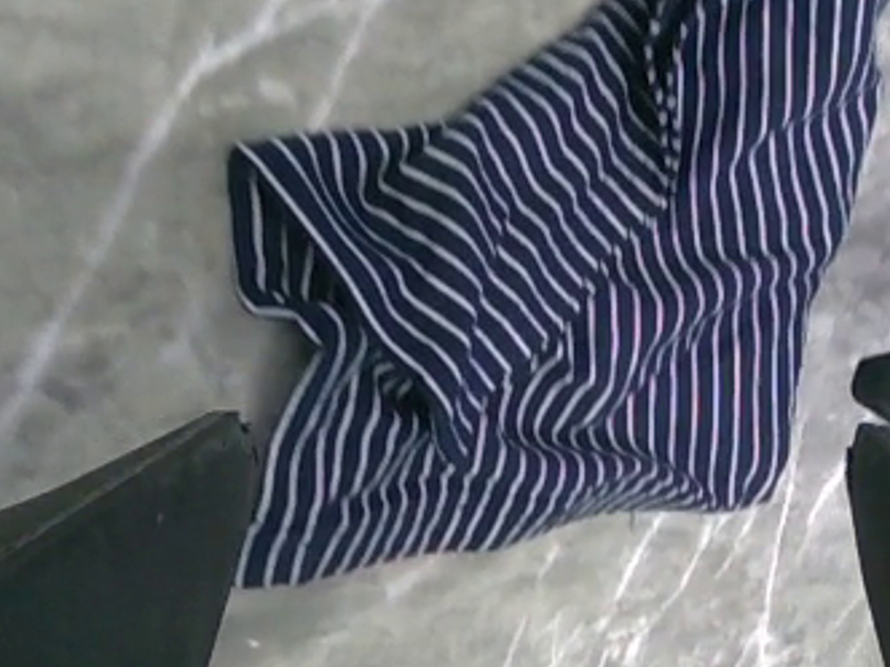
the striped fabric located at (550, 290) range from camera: 273 mm
